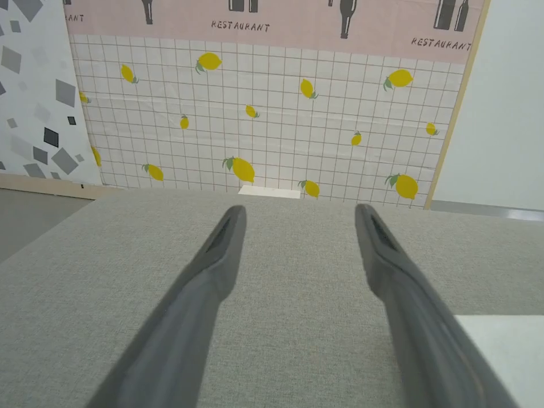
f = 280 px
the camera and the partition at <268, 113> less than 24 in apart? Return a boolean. false
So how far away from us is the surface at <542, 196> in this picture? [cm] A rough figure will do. 107 cm
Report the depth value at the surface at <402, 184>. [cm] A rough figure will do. 97 cm
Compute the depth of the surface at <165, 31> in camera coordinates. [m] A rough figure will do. 0.85 m
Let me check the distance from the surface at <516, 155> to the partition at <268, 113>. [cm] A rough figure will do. 98 cm
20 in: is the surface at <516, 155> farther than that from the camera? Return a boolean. true
